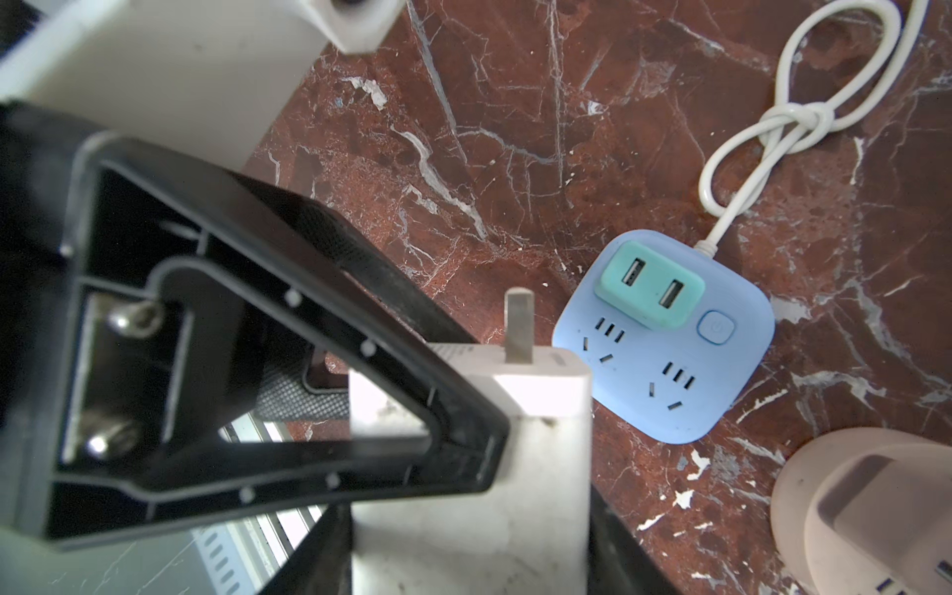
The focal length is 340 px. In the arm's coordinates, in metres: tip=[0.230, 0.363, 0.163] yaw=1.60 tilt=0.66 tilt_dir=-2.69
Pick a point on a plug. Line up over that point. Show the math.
Plug: pixel (541, 476)
Where the gripper would land: (459, 491)
Error right in the image ≈ 0.024 m
Error up in the image ≈ 0.012 m
Image right, in the arm's axes = (cos(yaw), sin(yaw)) = (cos(1.60), sin(1.60)) = (-0.029, 1.000)
Image up, in the arm's axes = (-sin(yaw), cos(yaw)) = (-1.000, -0.029)
Move = error right × image right + error up × image up = 0.024 × (-0.029, 1.000) + 0.012 × (-1.000, -0.029) = (-0.013, 0.024) m
Goal = tip + move = (0.230, 0.363) + (-0.013, 0.024) = (0.217, 0.387) m
Distance to move = √((-0.013)² + 0.024²) = 0.027 m
Lined up to begin with (within 0.02 m)? 0.027 ≥ 0.02, so no
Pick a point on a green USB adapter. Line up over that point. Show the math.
Green USB adapter: pixel (648, 293)
Where the gripper would land: (459, 491)
Error right in the image ≈ 0.068 m
Error up in the image ≈ 0.060 m
Image right, in the arm's axes = (cos(yaw), sin(yaw)) = (cos(1.60), sin(1.60)) = (-0.029, 1.000)
Image up, in the arm's axes = (-sin(yaw), cos(yaw)) = (-1.000, -0.029)
Move = error right × image right + error up × image up = 0.068 × (-0.029, 1.000) + 0.060 × (-1.000, -0.029) = (-0.062, 0.066) m
Goal = tip + move = (0.230, 0.363) + (-0.062, 0.066) = (0.168, 0.429) m
Distance to move = √((-0.062)² + 0.066²) = 0.091 m
Lined up to begin with (within 0.02 m)? 0.091 ≥ 0.02, so no
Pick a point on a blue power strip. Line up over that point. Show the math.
Blue power strip: pixel (664, 351)
Where the gripper would land: (459, 491)
Error right in the image ≈ 0.084 m
Error up in the image ≈ 0.035 m
Image right, in the arm's axes = (cos(yaw), sin(yaw)) = (cos(1.60), sin(1.60)) = (-0.029, 1.000)
Image up, in the arm's axes = (-sin(yaw), cos(yaw)) = (-1.000, -0.029)
Move = error right × image right + error up × image up = 0.084 × (-0.029, 1.000) + 0.035 × (-1.000, -0.029) = (-0.037, 0.083) m
Goal = tip + move = (0.230, 0.363) + (-0.037, 0.083) = (0.193, 0.446) m
Distance to move = √((-0.037)² + 0.083²) = 0.091 m
Lined up to begin with (within 0.02 m)? 0.091 ≥ 0.02, so no
